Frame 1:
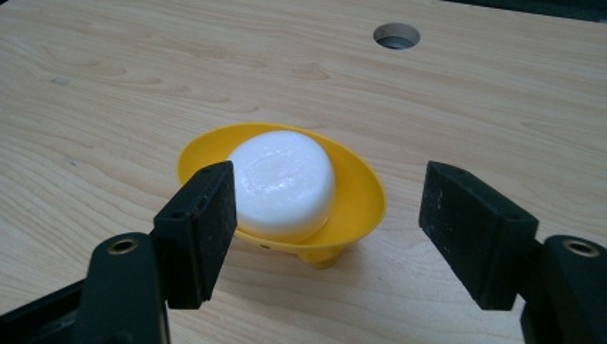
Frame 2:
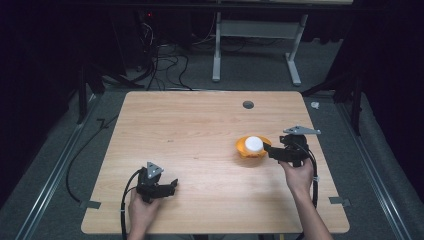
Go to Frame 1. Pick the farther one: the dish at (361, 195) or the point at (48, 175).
point at (48, 175)
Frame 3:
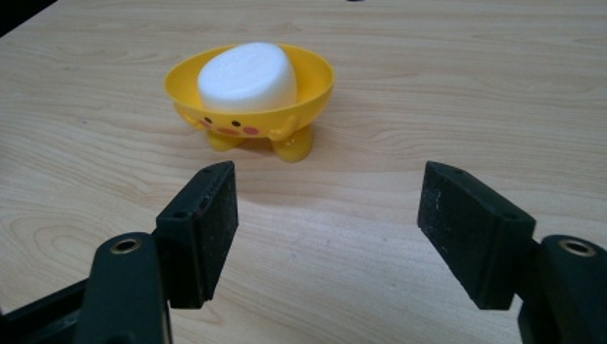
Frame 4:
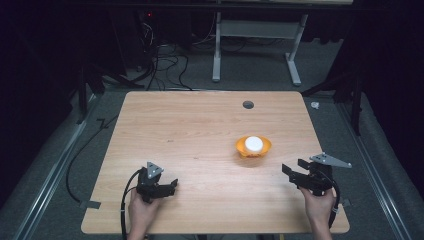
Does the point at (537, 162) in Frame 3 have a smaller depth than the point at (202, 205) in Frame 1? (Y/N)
N.
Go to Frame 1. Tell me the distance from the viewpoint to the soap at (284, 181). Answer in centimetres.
16.9
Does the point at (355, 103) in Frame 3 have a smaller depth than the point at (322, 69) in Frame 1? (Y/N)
Y.
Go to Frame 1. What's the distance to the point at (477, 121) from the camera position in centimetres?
26.3
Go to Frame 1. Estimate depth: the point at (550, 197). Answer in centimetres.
22.0
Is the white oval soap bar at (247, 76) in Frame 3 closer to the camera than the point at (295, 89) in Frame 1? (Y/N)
Y.
